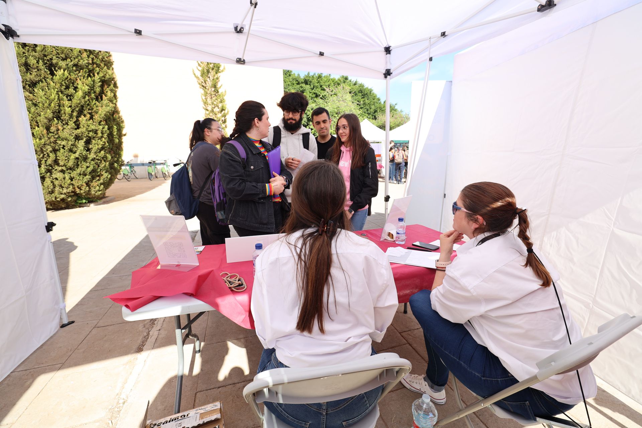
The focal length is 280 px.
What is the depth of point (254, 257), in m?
1.633
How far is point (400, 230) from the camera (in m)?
2.062
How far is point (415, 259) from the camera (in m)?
1.770
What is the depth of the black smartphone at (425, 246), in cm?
195.1
